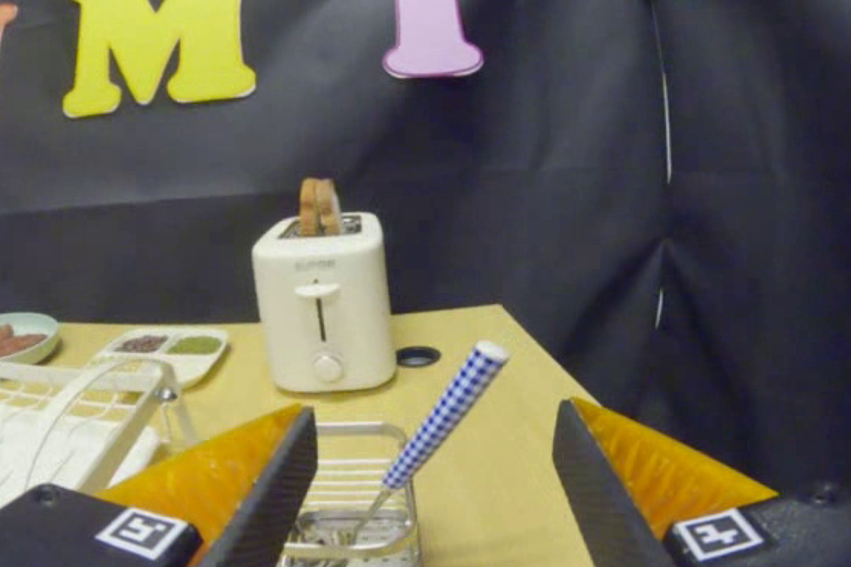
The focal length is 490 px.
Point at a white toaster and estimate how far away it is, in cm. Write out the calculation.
Location: (326, 307)
Endpoints: (257, 309), (388, 294)
Size in pixels = sqrt((388 - 257)^2 + (309 - 294)^2) = 132 px
True size ≈ 12.0 cm
Depth = focal length * true size / size in pixels = 490 * 12.0 / 132 = 44.5 cm
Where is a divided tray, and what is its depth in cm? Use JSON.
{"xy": [164, 349], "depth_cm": 51.6}
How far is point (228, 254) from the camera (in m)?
0.702
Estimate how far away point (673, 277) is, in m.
0.812
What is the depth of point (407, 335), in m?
0.599
